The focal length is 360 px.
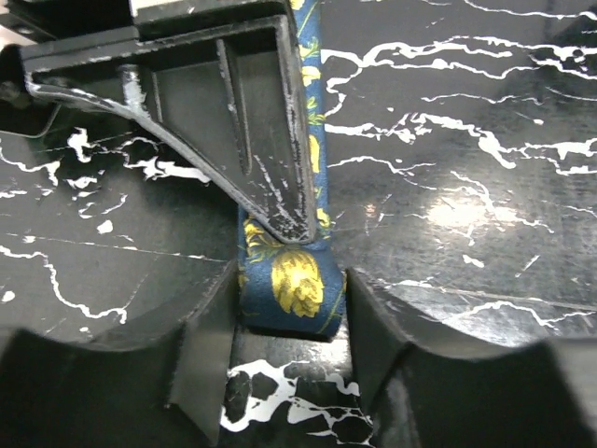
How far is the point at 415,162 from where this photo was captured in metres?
0.176

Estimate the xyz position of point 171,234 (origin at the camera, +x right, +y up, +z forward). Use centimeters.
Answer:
(-5.9, -0.3, 16.6)

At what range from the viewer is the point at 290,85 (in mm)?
124

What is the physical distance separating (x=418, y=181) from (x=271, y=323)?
95mm

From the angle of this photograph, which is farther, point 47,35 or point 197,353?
point 47,35

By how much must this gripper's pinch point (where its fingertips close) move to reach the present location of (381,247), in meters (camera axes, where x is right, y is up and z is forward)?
(0.037, 0.010, 0.010)

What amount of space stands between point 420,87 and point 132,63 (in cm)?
14.2

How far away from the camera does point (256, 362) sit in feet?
0.468

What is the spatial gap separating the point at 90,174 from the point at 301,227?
0.118 m

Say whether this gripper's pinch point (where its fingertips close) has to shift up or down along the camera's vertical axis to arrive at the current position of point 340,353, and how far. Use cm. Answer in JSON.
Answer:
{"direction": "down", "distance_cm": 3.0}

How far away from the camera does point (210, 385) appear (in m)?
0.092

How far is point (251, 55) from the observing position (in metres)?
0.131

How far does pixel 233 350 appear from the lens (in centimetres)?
14.5

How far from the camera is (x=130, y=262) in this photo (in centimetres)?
16.1

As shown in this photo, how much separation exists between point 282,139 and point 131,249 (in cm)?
8.7

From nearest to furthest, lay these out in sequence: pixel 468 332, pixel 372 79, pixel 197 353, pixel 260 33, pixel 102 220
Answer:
pixel 197 353 → pixel 260 33 → pixel 468 332 → pixel 102 220 → pixel 372 79

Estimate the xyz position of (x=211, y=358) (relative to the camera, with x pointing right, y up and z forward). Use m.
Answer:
(-0.022, -0.033, 0.092)

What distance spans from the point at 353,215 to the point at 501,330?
76 millimetres

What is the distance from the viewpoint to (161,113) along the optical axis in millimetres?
139

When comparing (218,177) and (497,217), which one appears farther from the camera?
(497,217)

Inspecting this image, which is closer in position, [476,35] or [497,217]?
[497,217]

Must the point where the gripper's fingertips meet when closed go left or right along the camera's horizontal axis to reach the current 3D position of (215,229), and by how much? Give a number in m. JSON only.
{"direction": "left", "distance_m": 0.037}

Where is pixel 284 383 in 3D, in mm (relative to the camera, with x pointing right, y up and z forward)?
(-6, -60, 139)

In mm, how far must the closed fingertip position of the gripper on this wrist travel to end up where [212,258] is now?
39

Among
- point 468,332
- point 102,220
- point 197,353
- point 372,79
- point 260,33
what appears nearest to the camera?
point 197,353

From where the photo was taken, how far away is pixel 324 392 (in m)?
0.137

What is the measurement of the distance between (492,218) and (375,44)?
0.393ft
